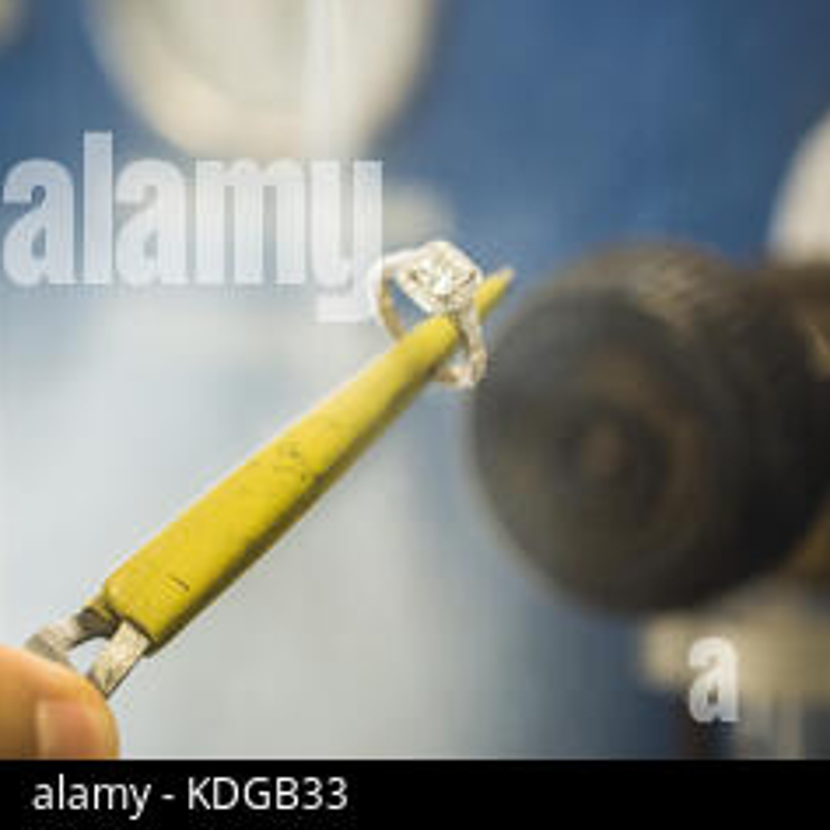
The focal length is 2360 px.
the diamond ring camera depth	13.7 in
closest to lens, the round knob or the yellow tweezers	The yellow tweezers
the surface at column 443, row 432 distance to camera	16.7 in
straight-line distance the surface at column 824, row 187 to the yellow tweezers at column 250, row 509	7.6 in
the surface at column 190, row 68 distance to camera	17.5 in
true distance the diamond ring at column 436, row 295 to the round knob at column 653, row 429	2.6 in
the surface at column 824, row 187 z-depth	18.4 in
